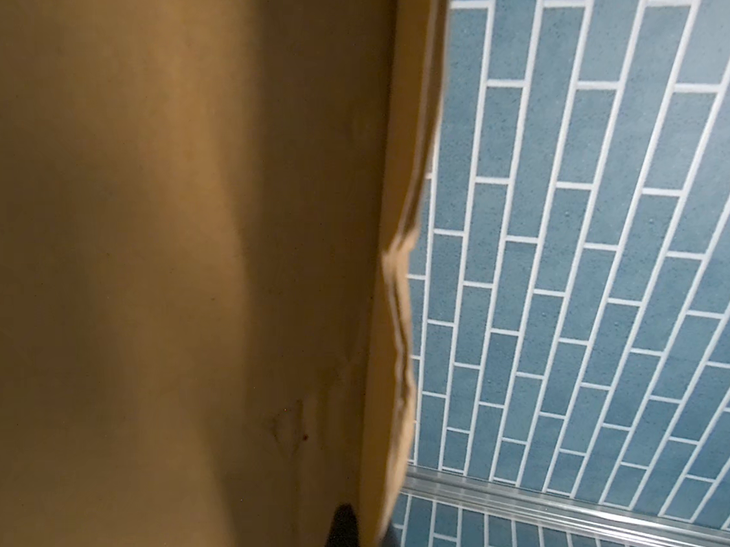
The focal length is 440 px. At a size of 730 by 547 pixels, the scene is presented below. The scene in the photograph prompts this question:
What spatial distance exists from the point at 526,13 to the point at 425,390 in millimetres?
464

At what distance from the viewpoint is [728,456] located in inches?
23.19

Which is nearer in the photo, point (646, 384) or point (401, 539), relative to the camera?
point (646, 384)

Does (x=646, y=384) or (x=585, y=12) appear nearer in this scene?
(x=585, y=12)

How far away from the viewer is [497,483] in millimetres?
720

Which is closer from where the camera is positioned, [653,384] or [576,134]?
[576,134]

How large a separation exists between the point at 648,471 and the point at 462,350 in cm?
32.0

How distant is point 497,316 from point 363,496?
511 millimetres

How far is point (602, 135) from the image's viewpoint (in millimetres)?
435

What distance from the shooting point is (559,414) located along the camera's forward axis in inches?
24.44

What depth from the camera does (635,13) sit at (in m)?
0.383

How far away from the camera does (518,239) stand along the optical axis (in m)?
0.507

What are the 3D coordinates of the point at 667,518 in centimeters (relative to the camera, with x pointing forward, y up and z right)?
(67.2, -34.7, 45.7)

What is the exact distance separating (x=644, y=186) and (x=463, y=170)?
178mm

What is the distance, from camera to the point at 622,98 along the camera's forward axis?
0.416 metres

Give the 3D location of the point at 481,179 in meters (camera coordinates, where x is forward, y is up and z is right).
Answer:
(0.483, 0.095, 0.127)

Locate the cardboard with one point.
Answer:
[27,206]

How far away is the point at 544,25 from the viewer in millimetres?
401
